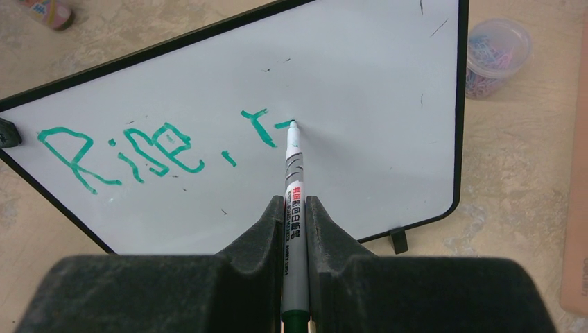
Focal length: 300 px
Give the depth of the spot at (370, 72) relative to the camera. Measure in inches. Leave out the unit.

7.0

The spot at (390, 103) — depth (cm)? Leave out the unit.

19.0

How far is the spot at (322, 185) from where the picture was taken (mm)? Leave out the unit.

227

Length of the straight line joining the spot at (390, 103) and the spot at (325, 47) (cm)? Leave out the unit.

5.5

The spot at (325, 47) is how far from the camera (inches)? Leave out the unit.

6.5

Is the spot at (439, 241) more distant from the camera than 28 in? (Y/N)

N

